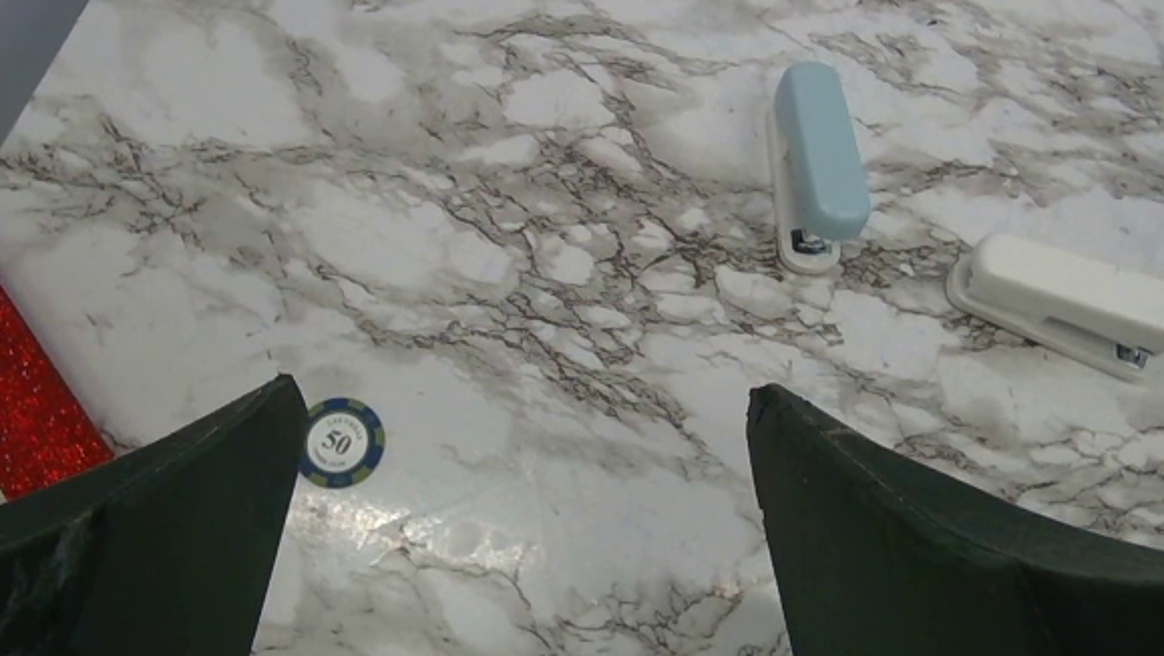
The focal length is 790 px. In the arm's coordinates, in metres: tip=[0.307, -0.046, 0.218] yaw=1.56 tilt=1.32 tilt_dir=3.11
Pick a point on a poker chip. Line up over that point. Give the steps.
Poker chip: at (346, 435)
Spot straight below the gripper: (500, 556)
Gap right in the picture: about -0.069 m
Gap up in the picture: about 0.050 m
Picture right, in the arm's axes = (cos(yaw), sin(yaw)) = (cos(1.56), sin(1.56)) = (0.011, 1.000)
Picture up, in the arm's axes = (-sin(yaw), cos(yaw)) = (-1.000, 0.011)
Move = gap right * picture right + gap up * picture up = -0.069 * (0.011, 1.000) + 0.050 * (-1.000, 0.011) = (-0.051, -0.068) m
New position = tip + move = (0.307, -0.046) + (-0.051, -0.068) = (0.256, -0.114) m
Length of the move = sqrt((-0.051)^2 + (-0.068)^2) = 0.085 m
Lined up to begin with (within 0.02 m)? 0.085 >= 0.02, so no
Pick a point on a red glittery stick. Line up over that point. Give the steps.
Red glittery stick: at (17, 407)
Spot straight below the gripper: (500, 556)
Gap right in the picture: about -0.194 m
Gap up in the picture: about 0.050 m
Picture right, in the arm's axes = (cos(yaw), sin(yaw)) = (cos(1.56), sin(1.56)) = (0.011, 1.000)
Picture up, in the arm's axes = (-sin(yaw), cos(yaw)) = (-1.000, 0.011)
Move = gap right * picture right + gap up * picture up = -0.194 * (0.011, 1.000) + 0.050 * (-1.000, 0.011) = (-0.052, -0.193) m
New position = tip + move = (0.307, -0.046) + (-0.052, -0.193) = (0.255, -0.239) m
Length of the move = sqrt((-0.052)^2 + (-0.193)^2) = 0.200 m
Lined up to begin with (within 0.02 m)? 0.200 >= 0.02, so no
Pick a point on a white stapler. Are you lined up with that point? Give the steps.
White stapler: at (1102, 314)
Spot straight below the gripper: (500, 556)
Gap right in the picture: about 0.266 m
Gap up in the picture: about 0.099 m
Picture right, in the arm's axes = (cos(yaw), sin(yaw)) = (cos(1.56), sin(1.56)) = (0.011, 1.000)
Picture up, in the arm's axes = (-sin(yaw), cos(yaw)) = (-1.000, 0.011)
Move = gap right * picture right + gap up * picture up = 0.266 * (0.011, 1.000) + 0.099 * (-1.000, 0.011) = (-0.096, 0.267) m
New position = tip + move = (0.307, -0.046) + (-0.096, 0.267) = (0.211, 0.221) m
Length of the move = sqrt((-0.096)^2 + 0.267^2) = 0.284 m
Lined up (within 0.02 m)? 0.284 >= 0.02, so no
